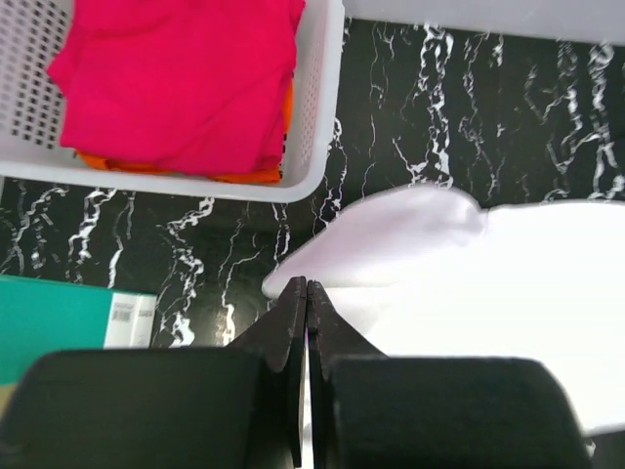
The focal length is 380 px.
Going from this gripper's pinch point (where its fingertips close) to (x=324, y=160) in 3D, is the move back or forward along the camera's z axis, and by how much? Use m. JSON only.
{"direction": "forward", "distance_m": 0.205}

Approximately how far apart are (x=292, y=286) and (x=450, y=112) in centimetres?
41.8

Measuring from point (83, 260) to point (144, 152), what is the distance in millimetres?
148

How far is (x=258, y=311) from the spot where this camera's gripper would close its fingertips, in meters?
0.303

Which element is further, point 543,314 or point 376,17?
point 376,17

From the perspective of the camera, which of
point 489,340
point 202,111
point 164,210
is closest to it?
point 489,340

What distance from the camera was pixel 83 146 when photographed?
0.411m

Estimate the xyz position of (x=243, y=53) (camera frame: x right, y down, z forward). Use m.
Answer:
(-0.078, -0.204, 0.417)

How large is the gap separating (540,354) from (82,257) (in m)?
0.522

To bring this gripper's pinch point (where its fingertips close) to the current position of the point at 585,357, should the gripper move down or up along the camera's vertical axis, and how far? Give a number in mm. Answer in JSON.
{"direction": "down", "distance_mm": 107}

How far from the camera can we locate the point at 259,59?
1.368 ft

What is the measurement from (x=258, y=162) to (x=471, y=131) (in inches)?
10.54

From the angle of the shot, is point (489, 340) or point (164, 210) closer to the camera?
point (489, 340)

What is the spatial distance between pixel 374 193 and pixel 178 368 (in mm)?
436

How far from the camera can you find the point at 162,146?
0.417 metres

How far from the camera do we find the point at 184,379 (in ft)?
0.111

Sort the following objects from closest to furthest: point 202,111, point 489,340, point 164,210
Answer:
point 489,340 < point 202,111 < point 164,210

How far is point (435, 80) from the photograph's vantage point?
0.476 metres

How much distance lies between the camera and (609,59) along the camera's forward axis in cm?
48.4

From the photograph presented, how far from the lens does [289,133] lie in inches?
17.63

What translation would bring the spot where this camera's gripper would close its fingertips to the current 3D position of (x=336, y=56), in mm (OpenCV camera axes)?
(24, -195, 217)

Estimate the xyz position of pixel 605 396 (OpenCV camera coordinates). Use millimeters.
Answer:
(313, 169, 404)

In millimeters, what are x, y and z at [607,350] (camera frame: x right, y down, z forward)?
(313, 119, 401)

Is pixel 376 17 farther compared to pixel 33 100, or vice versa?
pixel 376 17

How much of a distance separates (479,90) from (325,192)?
0.774ft

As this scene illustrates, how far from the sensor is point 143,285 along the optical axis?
1.441 ft

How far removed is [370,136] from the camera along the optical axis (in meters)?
0.465
